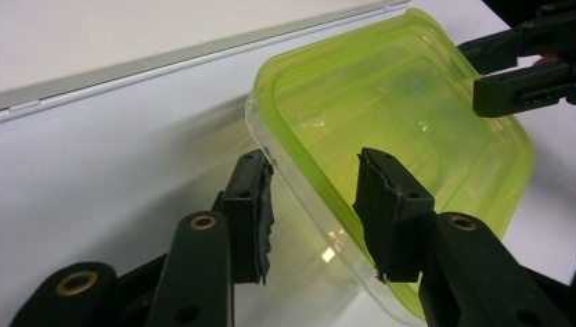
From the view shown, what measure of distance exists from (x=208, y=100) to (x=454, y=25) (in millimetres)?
314

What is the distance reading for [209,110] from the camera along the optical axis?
158mm

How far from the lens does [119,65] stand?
5.31 inches

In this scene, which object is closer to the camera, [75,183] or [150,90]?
[75,183]

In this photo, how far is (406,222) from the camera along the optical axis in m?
0.075

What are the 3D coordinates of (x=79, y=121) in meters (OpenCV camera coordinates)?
(-0.090, -0.018, 0.129)

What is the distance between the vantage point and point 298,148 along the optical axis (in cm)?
9.7

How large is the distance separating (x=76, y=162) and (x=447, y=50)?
0.214 metres

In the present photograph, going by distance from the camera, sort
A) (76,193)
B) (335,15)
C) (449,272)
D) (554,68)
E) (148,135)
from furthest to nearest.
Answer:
(335,15) > (554,68) > (148,135) > (76,193) > (449,272)

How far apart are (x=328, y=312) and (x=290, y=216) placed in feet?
0.150

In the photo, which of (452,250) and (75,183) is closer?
(452,250)

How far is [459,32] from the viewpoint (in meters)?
0.332

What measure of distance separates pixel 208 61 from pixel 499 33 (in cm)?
18.8

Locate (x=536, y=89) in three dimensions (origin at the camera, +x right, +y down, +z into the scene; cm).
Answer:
(13.5, -4.0, 16.2)

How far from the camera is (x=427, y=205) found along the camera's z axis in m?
0.074

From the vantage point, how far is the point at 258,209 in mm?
80

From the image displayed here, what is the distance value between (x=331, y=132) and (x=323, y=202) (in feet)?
0.277

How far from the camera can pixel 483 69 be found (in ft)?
0.654

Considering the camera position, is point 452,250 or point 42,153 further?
point 42,153

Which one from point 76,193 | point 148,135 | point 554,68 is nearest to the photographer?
point 76,193

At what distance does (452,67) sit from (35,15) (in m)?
0.224

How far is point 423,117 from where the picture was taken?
0.629 feet

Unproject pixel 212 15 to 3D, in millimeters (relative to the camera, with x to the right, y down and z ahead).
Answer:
(-43, -85, 172)
